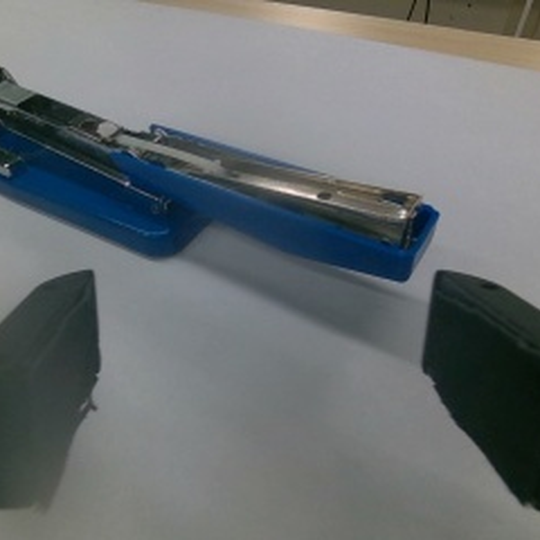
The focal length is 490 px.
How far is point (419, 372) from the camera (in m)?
0.14
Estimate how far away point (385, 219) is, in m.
0.14
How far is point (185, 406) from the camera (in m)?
0.14
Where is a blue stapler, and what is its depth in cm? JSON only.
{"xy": [140, 185], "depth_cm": 18.4}
